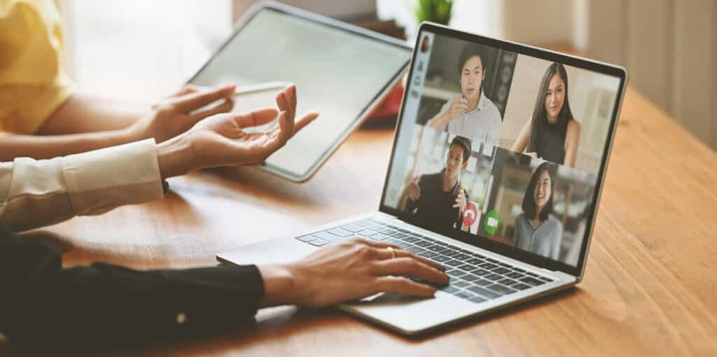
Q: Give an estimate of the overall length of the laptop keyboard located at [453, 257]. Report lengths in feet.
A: 0.8 feet
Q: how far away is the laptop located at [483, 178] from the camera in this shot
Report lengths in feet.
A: 4.4 feet
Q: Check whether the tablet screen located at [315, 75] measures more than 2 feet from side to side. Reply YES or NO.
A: NO
